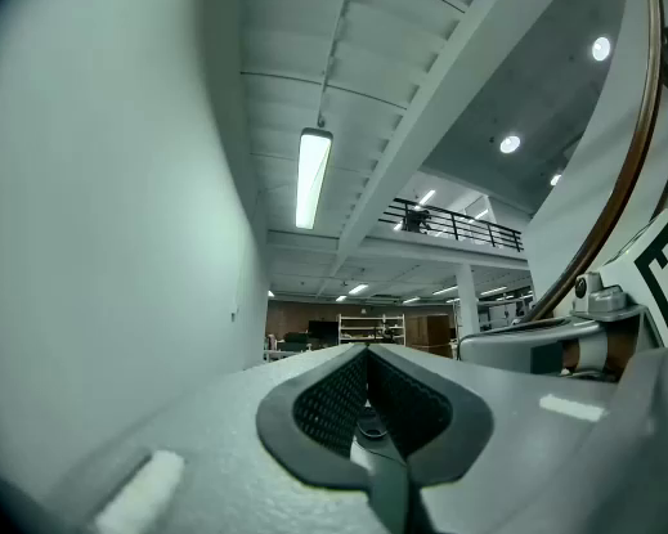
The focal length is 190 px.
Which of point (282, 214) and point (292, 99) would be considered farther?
point (282, 214)

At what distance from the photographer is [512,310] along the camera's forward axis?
11.847 feet

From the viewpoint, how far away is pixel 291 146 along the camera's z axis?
1442 millimetres

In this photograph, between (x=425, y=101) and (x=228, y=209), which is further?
(x=228, y=209)

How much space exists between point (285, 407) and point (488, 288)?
216.95 inches

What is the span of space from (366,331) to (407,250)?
9.592ft

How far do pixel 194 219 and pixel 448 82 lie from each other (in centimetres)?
153.7

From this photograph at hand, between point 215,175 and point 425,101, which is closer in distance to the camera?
point 425,101

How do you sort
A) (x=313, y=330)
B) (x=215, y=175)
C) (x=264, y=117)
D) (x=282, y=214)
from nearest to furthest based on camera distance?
(x=215, y=175) → (x=264, y=117) → (x=282, y=214) → (x=313, y=330)

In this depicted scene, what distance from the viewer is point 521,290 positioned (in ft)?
11.94

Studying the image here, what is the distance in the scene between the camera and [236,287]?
1.75 meters

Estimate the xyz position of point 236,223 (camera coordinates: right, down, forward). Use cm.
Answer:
(-83.5, -35.7, 155.5)

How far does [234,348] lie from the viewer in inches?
68.28

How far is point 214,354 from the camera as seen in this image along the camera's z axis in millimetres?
1269

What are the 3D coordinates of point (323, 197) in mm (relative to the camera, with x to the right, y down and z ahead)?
(-129, -787, 2111)

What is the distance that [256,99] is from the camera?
3.417 feet

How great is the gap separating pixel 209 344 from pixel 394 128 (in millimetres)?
2047

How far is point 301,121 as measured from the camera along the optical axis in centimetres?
121.4

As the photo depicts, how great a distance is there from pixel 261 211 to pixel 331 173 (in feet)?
3.52

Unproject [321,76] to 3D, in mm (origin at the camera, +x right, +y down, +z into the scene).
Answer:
(-123, -1157, 875)

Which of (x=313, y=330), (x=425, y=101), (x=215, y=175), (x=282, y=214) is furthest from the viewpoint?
(x=313, y=330)

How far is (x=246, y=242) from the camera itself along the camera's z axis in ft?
6.31

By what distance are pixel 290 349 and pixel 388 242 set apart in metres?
3.72
